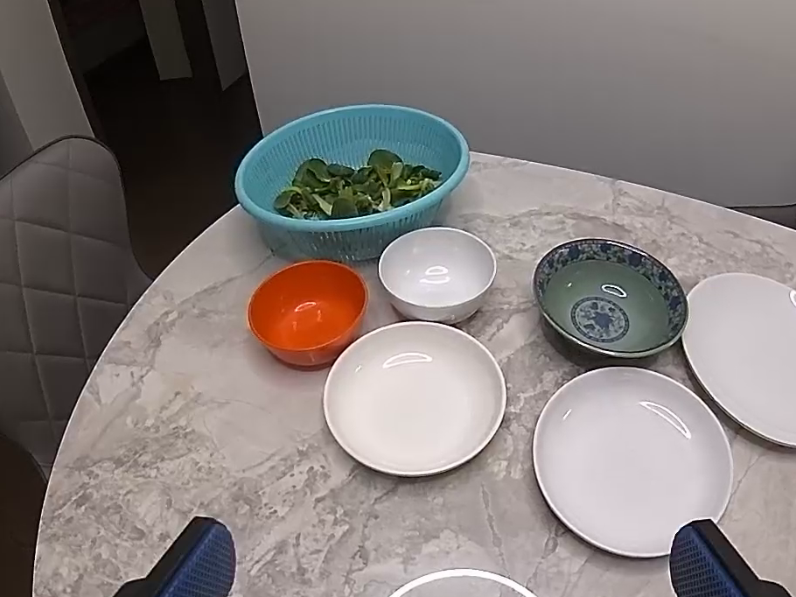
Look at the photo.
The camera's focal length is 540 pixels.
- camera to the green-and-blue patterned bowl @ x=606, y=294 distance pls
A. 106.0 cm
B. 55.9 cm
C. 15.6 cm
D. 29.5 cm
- B
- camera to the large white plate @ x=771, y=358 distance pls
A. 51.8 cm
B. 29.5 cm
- A
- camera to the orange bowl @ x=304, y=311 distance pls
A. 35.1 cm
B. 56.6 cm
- B
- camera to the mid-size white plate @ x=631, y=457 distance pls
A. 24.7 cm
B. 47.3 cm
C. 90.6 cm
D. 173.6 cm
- B
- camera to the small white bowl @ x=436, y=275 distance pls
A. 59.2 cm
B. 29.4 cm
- A
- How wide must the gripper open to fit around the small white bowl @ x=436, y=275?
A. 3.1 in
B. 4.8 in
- B
